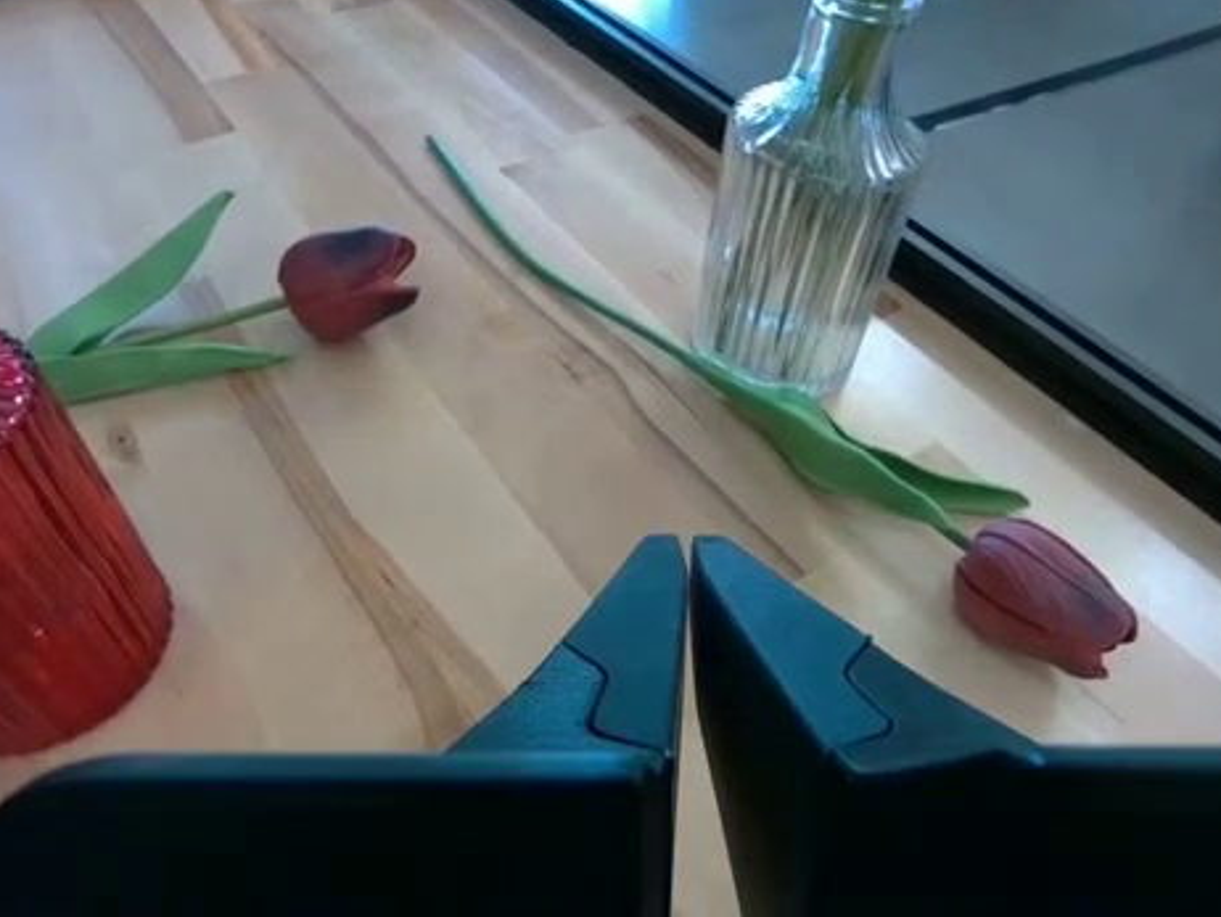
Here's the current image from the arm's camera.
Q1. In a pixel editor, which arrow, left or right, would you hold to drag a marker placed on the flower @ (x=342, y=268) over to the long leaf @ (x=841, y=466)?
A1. right

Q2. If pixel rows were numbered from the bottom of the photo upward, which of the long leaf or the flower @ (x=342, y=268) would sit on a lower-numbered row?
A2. the long leaf

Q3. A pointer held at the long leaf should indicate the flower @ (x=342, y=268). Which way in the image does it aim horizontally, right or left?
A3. left

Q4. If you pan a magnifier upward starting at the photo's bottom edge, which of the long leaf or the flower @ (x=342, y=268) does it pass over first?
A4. the long leaf

